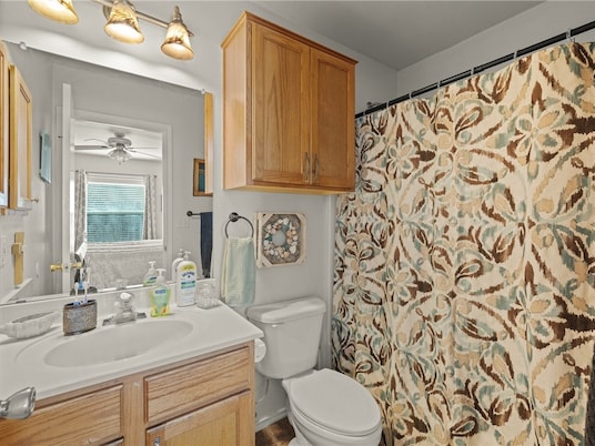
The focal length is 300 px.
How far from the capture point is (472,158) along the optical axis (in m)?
1.29

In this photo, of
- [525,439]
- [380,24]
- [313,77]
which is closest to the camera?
[525,439]

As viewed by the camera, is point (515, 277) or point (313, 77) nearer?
point (515, 277)

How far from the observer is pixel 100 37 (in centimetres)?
135

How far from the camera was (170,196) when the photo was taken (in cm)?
154

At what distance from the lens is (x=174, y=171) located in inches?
61.4

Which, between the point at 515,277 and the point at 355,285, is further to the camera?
the point at 355,285

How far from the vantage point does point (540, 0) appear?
5.22ft

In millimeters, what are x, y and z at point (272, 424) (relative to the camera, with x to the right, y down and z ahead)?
(-150, 1245, 1859)

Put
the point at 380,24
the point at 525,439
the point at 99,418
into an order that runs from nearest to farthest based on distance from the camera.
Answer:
the point at 99,418, the point at 525,439, the point at 380,24

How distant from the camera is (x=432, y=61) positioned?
2.20 m

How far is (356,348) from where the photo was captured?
1887 millimetres

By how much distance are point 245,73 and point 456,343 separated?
5.21 ft

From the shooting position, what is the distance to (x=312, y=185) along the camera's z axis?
5.22ft

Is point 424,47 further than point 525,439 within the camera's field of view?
Yes

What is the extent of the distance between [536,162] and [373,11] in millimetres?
1294

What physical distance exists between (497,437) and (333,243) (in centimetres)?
128

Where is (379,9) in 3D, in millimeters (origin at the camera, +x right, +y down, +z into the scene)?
(478, -1244, 1727)

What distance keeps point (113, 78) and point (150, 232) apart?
2.37 feet

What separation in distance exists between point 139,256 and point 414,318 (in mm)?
1411

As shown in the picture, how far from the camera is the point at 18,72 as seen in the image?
1.17 meters

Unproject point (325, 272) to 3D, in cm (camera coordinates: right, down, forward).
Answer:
(20, 34, 208)

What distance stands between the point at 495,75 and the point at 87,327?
75.2 inches
